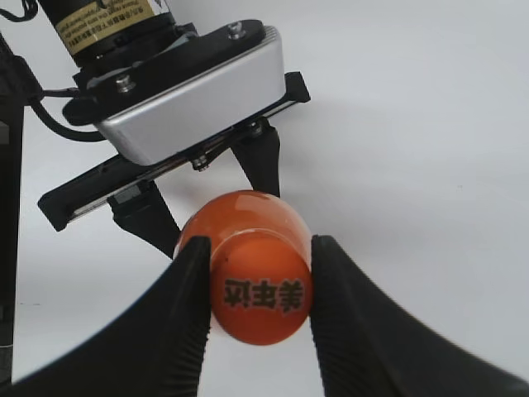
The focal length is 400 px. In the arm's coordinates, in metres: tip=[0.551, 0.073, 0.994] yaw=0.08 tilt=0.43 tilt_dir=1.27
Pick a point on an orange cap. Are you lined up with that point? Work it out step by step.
Orange cap: pixel (262, 291)
Where the gripper would land: (262, 268)
Offset right in the picture ≈ -0.002 m
Offset up in the picture ≈ -0.003 m
Picture right, in the arm's axes = (cos(yaw), sin(yaw)) = (cos(0.08), sin(0.08)) = (0.997, 0.080)
Picture up, in the arm's axes = (-sin(yaw), cos(yaw)) = (-0.080, 0.997)
Move = offset right × picture right + offset up × picture up = -0.002 × (0.997, 0.080) + (-0.003) × (-0.080, 0.997) = (-0.002, -0.003) m
Goal = tip + move = (0.551, 0.073) + (-0.002, -0.003) = (0.549, 0.070) m
Length of the move = √((-0.002)² + (-0.003)²) = 0.004 m
Lined up (within 0.02 m)? 0.004 < 0.02, so yes
